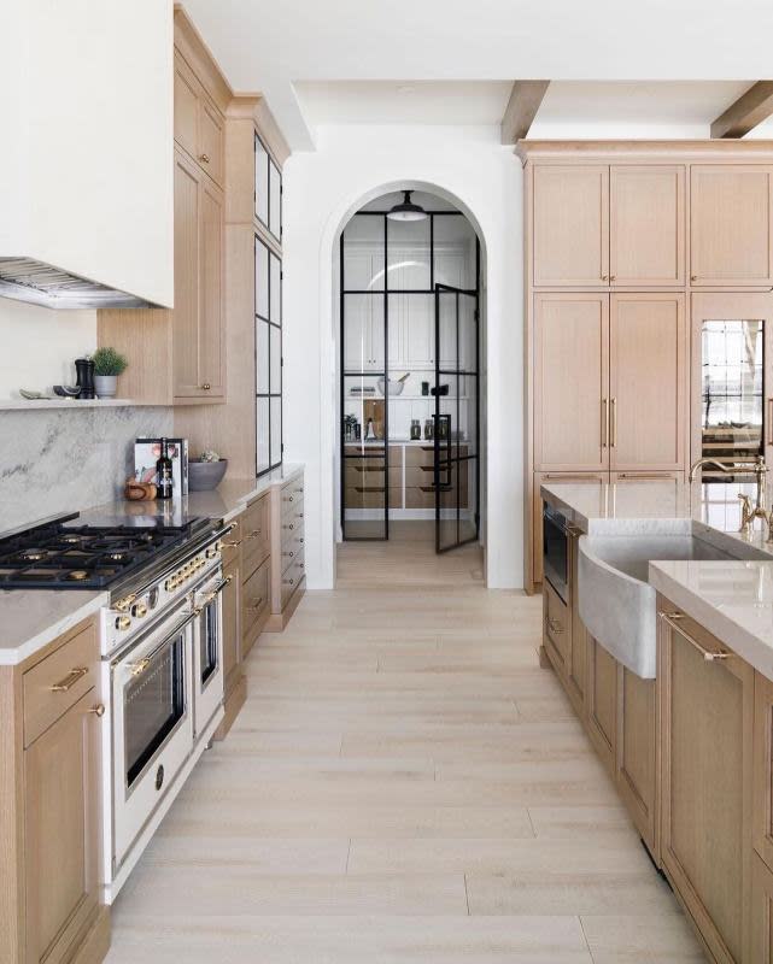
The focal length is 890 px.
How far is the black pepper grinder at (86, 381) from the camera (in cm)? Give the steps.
Edges: (84, 357), (85, 399)
True size: about 15.5 cm
Size in pixels = sqrt((85 - 84)^2 + (399 - 357)^2) = 42 px
Distance = focal length * true size / size in pixels = 890 * 15.5 / 42 = 328.5 cm
